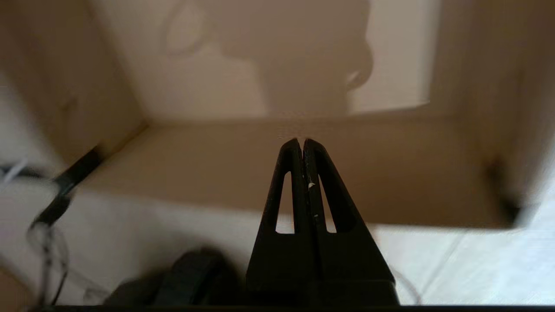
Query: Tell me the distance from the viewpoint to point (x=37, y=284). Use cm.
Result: It's roughly 91.9 centimeters from the lens.
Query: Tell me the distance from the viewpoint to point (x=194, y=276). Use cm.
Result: It's roughly 43.5 centimeters from the lens.
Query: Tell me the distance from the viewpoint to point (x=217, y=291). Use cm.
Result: It's roughly 45.4 centimeters from the lens.
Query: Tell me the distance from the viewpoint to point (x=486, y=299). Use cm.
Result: It's roughly 39.3 centimeters from the lens.
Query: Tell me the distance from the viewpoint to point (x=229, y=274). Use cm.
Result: It's roughly 49.9 centimeters from the lens.
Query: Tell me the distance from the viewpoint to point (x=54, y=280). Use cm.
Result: It's roughly 87.2 centimeters from the lens.
